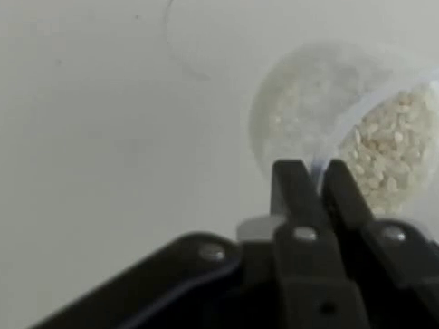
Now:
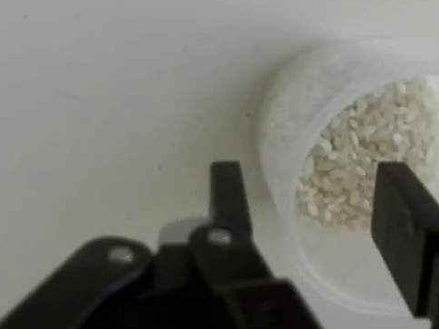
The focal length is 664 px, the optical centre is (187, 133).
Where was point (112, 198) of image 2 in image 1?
[16, 89]
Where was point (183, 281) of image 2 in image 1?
on the gripper
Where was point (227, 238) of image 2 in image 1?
on the gripper
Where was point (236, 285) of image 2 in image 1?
on the gripper
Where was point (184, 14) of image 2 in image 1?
out of view
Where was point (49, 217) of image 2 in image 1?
out of view
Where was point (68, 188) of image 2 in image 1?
out of view
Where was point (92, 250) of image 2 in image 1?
on the gripper
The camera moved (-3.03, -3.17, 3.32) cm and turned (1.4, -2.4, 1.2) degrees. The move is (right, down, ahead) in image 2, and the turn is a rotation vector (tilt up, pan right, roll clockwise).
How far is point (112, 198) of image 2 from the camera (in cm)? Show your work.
In image 1: (16, 89)
Lens distortion: small
With the camera's turn undone = (16, 89) rotated by (-1.4, 2.4, -1.2) degrees = (45, 109)
Parallax in y = 109 − 198 = -89 px
Pixels from centre = 109 − 133 = -24 px
Depth = (focal length × move down − pixels from centre × move ahead) / parallax = (664 × (-3.17) − (-24) × 3.32) / (-89) = (-2104.88 − (-79.68)) / (-89) = -2025.2 / (-89) = 22.8 cm
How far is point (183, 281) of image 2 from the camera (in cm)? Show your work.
In image 1: it moves with the camera, so can't triangulate
Depth ≈ 12.0 cm
